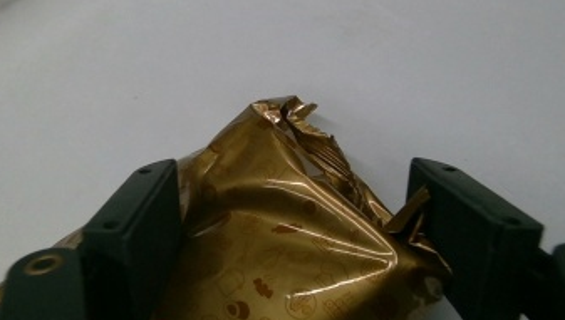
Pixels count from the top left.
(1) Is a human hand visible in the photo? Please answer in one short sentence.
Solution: No, a human hand is not visible in the photo.
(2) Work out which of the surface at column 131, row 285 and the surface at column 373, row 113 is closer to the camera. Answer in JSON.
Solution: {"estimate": "surface at column 131, row 285"}
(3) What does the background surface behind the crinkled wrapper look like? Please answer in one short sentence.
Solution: The background is a plain, pale grey or white surface.
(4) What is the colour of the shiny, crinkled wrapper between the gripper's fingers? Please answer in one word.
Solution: Gold
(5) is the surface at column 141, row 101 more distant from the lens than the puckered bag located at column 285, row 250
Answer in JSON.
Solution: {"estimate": true}
